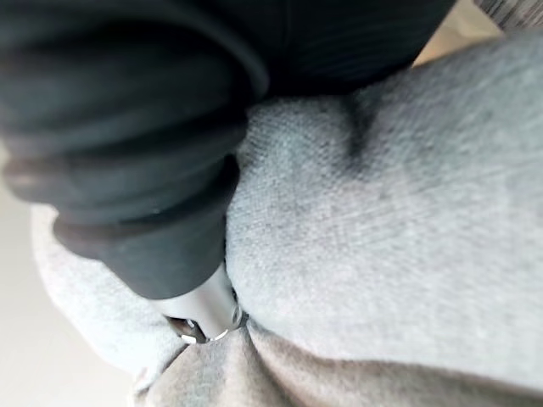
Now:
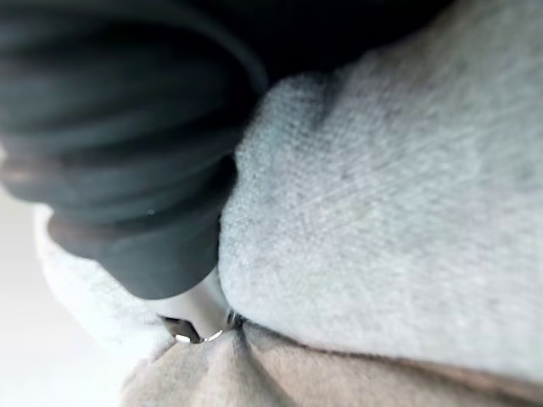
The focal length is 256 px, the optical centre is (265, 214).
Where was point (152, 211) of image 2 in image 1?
on the gripper
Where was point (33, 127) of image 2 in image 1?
on the gripper
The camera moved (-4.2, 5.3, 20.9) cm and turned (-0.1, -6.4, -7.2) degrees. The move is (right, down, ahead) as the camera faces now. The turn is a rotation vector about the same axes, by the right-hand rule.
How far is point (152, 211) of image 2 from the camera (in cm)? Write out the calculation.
In image 1: it moves with the camera, so can't triangulate
Estimated depth ≈ 5.8 cm
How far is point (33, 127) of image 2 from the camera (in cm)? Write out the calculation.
In image 1: it moves with the camera, so can't triangulate
Estimated depth ≈ 4.2 cm
